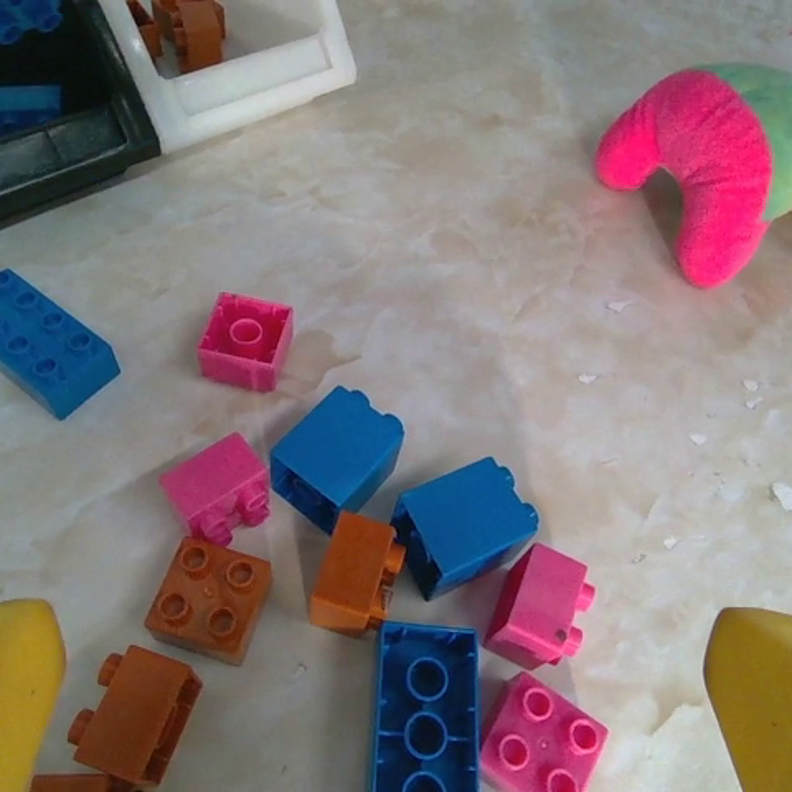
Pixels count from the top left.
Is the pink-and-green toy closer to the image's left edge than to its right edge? No.
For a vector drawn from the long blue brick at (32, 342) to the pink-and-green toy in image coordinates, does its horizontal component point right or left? Right.
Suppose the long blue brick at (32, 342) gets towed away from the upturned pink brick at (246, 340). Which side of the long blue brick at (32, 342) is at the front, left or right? Left.
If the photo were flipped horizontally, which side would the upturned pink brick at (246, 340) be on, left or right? Right.
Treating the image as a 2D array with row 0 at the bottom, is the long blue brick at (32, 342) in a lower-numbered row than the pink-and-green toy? Yes.
